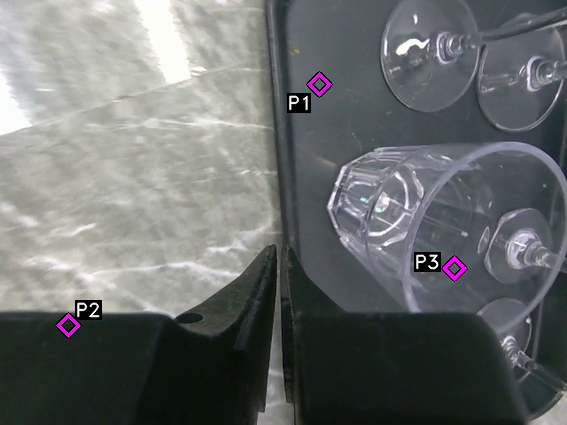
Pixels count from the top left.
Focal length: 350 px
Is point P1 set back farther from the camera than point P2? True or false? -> true
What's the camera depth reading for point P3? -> about 0.253 metres
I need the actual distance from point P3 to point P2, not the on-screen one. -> about 0.263 metres
